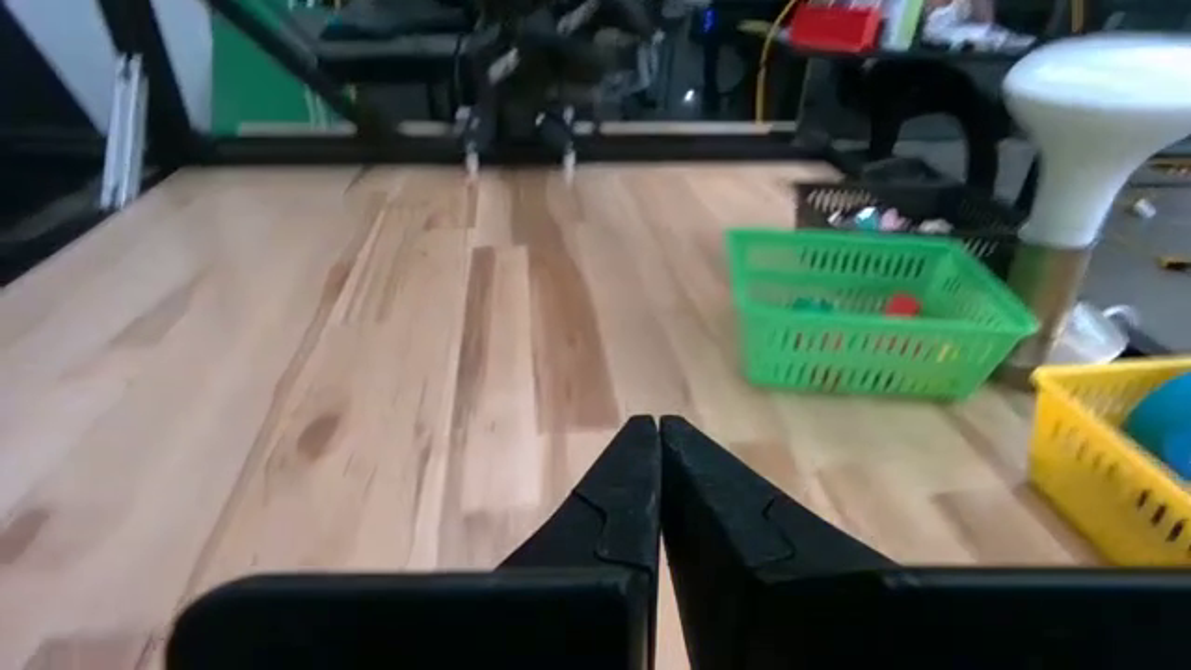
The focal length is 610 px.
Q: What's the minimum gripper opening that fits around the green basket @ [849, 350]? Tell me briefly.
A: Width-wise, the green basket @ [849, 350] comes in at 6.0 inches.
Q: Compute the norm of the vector from the green basket @ [849, 350] to the black basket @ [862, 194]. Use a full sentence.
A: The segment joining the green basket @ [849, 350] and the black basket @ [862, 194] has a length of 9.7 inches.
Q: Along the viewing direction, how far away is the green basket @ [849, 350]? Use a full sentence.
A: In this image, the depth of the green basket @ [849, 350] is roughly 12.6 inches.
